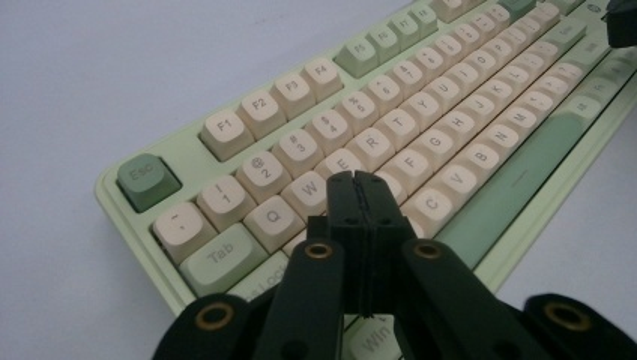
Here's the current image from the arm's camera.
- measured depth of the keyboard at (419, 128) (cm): 16
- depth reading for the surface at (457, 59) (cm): 19
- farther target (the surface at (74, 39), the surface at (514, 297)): surface at (74, 39)
